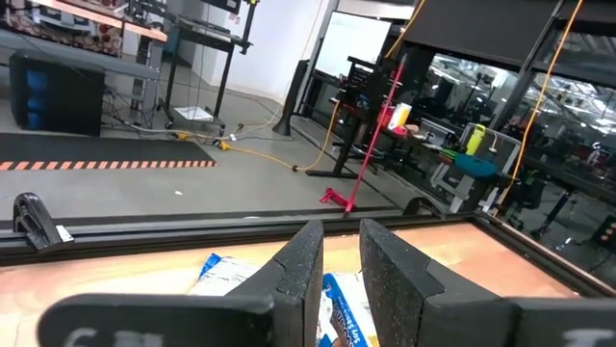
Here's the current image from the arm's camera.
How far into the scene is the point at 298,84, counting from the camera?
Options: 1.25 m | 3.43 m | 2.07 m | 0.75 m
3.43 m
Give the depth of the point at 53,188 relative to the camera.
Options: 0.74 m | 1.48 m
1.48 m
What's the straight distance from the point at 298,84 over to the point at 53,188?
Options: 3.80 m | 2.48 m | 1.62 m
2.48 m
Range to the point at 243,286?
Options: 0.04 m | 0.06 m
0.06 m
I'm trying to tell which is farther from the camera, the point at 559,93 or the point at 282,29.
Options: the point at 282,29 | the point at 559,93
the point at 282,29
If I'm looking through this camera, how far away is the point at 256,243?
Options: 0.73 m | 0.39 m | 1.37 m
0.39 m
